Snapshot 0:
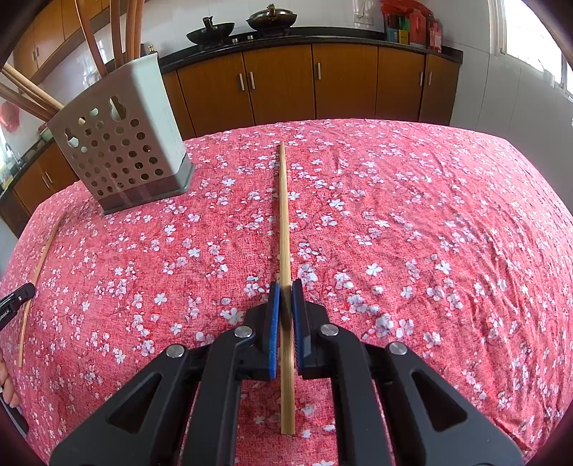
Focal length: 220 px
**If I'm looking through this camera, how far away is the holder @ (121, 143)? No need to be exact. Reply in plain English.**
0.15 m from the camera.

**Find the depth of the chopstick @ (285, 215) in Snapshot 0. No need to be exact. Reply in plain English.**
Depth: 0.17 m.

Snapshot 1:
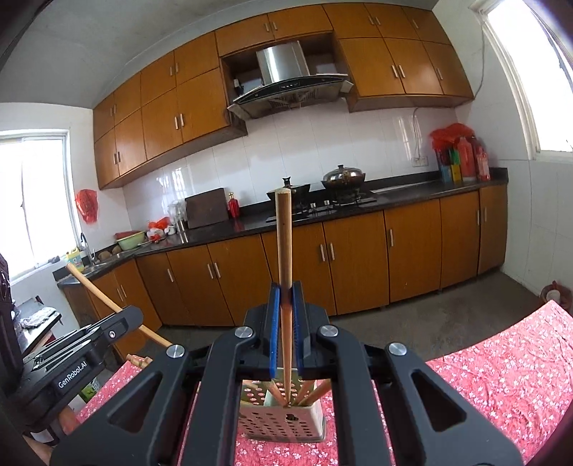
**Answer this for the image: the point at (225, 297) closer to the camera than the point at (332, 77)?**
no

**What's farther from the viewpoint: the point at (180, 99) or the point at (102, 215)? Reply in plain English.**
It's the point at (102, 215).

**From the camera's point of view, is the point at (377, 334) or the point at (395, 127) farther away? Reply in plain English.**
The point at (395, 127) is deeper.

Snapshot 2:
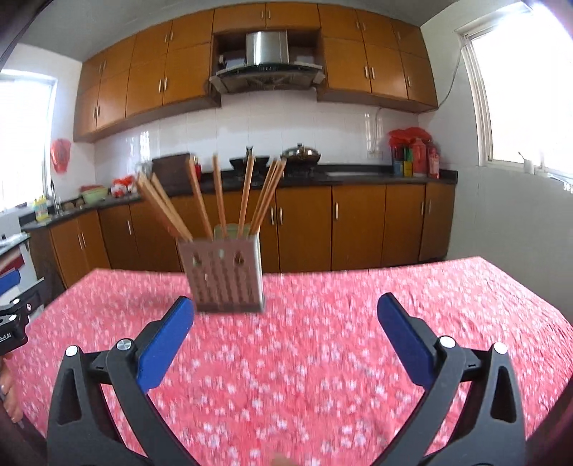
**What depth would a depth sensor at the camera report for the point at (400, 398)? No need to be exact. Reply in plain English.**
Depth: 0.18 m.

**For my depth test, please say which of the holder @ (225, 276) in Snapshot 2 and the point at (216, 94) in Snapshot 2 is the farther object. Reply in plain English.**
The point at (216, 94) in Snapshot 2.

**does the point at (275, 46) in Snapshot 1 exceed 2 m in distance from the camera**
no

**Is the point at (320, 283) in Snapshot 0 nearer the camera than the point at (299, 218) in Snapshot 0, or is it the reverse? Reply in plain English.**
The point at (320, 283) in Snapshot 0 is closer.

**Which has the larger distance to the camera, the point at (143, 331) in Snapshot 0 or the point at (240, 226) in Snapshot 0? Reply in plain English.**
My answer is the point at (240, 226) in Snapshot 0.

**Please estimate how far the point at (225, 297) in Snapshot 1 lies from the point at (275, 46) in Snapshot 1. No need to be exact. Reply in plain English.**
It comes to 1.96 m.

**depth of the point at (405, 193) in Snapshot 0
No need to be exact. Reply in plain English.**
Approximately 0.18 m.

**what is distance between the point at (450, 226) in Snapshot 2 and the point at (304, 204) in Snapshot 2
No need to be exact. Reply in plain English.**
About 1.38 m, straight-line.

